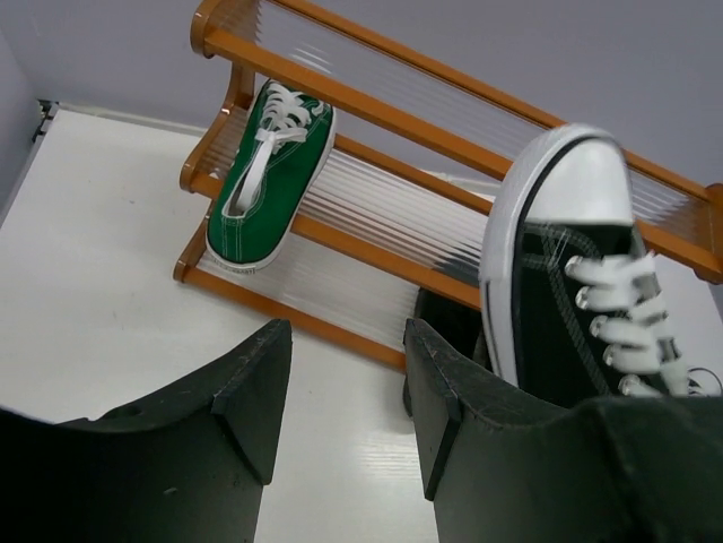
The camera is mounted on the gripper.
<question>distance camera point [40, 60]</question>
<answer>about 567 millimetres</answer>
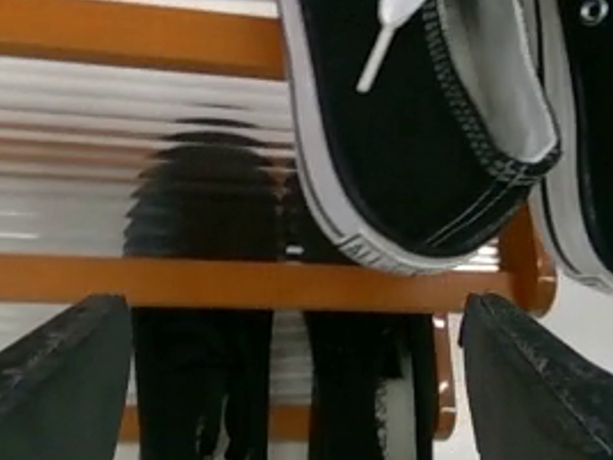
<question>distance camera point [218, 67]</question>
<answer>about 296 millimetres</answer>
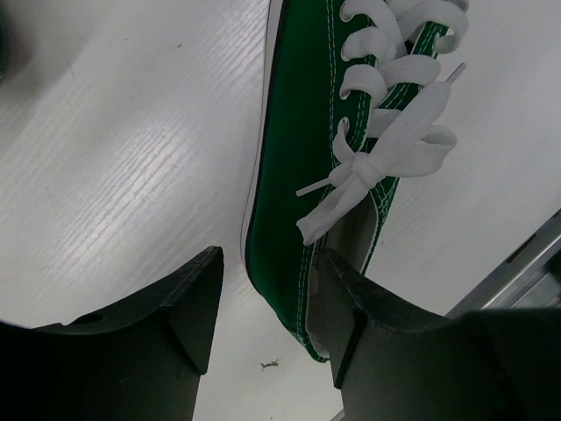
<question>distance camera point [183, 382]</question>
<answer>about 91 millimetres</answer>
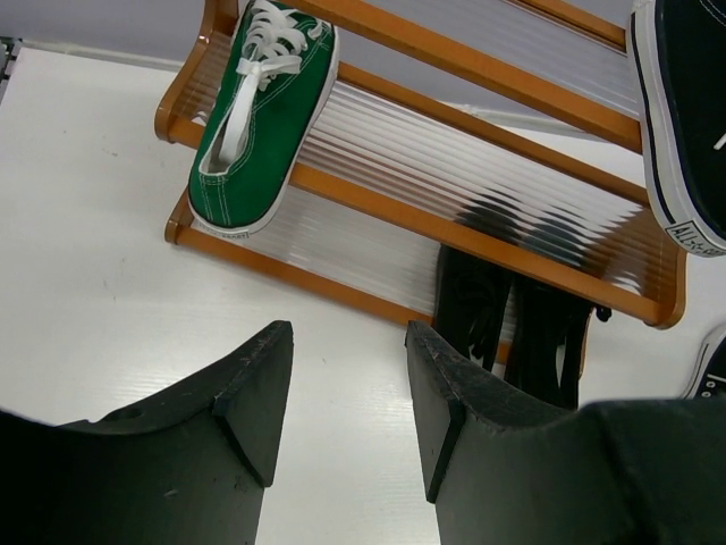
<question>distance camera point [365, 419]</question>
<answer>about 478 millimetres</answer>
